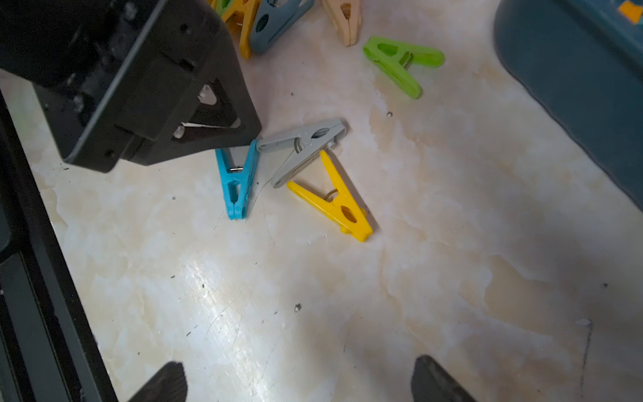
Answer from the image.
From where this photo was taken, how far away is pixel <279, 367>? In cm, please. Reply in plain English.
Close to 15.9 cm.

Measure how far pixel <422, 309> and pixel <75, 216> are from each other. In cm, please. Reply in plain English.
Roughly 23.7 cm.

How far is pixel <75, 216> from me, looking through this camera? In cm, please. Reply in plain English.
About 19.4 cm.

